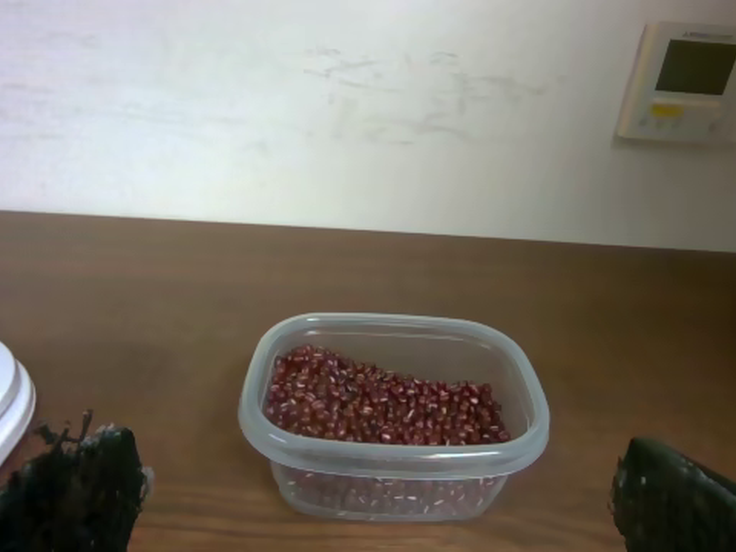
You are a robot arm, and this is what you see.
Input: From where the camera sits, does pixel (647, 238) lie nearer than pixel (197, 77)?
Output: No
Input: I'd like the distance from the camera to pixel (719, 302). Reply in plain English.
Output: Its depth is about 53.1 cm.
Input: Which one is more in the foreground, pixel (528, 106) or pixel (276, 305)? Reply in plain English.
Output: Pretty sure it's pixel (276, 305).
